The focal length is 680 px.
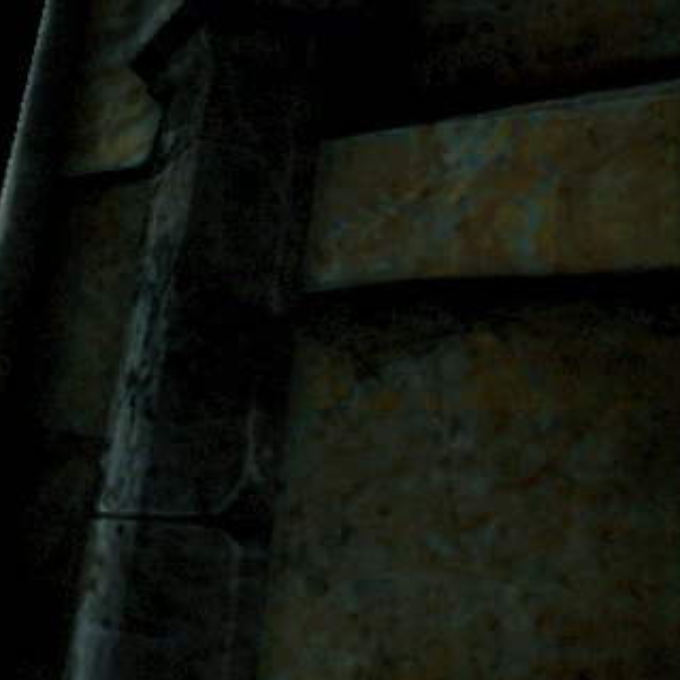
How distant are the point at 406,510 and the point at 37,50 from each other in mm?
661

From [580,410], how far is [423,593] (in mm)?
178

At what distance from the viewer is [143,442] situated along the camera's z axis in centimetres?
57

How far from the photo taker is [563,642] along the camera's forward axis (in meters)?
0.44

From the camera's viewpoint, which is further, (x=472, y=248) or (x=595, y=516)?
(x=472, y=248)

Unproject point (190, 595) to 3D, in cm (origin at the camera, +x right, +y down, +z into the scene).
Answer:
(-12, 21, 53)

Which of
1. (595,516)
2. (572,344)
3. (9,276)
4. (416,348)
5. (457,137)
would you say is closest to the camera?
(595,516)

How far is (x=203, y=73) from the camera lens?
68cm

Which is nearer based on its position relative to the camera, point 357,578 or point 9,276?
point 357,578

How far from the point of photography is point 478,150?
0.59 m

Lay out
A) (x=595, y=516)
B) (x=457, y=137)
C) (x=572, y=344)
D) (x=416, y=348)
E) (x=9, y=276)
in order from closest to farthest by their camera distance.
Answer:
(x=595, y=516)
(x=572, y=344)
(x=416, y=348)
(x=457, y=137)
(x=9, y=276)

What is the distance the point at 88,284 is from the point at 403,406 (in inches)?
14.7

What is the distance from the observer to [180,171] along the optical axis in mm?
665

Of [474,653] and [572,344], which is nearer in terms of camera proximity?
[474,653]

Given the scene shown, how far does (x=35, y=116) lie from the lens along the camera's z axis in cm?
77

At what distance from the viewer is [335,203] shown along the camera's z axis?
63 centimetres

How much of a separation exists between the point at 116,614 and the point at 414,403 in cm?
29

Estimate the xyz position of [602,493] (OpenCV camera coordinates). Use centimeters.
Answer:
(18, 11, 46)

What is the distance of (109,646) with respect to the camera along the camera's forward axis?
1.71 ft

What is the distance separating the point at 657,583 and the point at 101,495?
18.3 inches

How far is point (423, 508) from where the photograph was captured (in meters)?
0.51

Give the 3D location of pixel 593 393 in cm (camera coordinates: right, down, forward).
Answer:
(18, 4, 49)

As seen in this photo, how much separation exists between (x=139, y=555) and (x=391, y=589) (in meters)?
0.20
